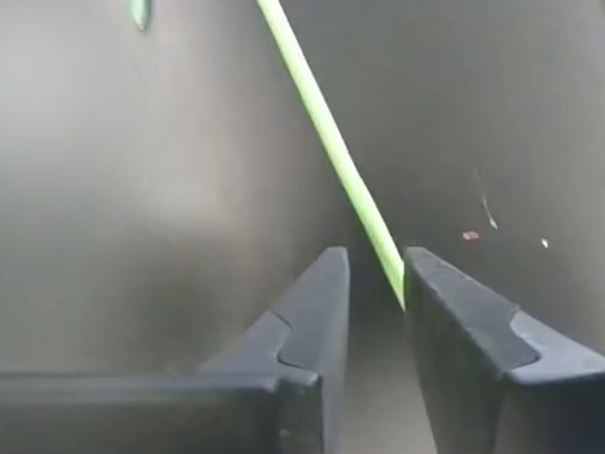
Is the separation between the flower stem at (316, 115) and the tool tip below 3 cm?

No.

